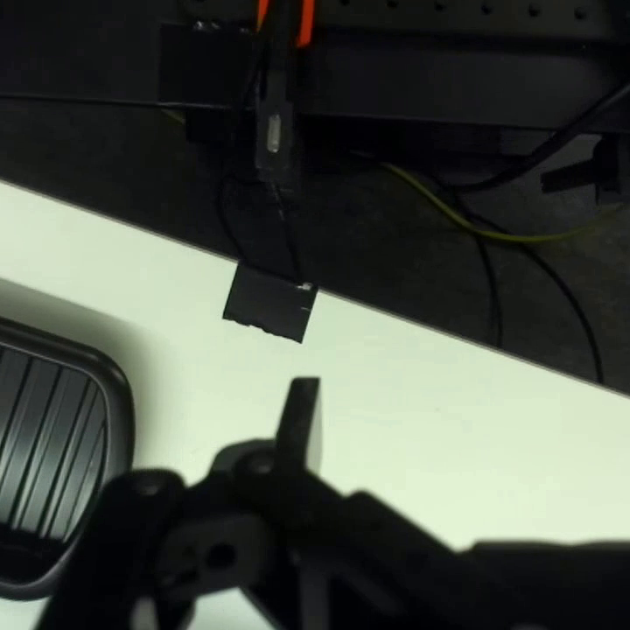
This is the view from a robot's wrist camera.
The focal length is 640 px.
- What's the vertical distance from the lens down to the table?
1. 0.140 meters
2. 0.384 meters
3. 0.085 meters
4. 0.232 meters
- 2.
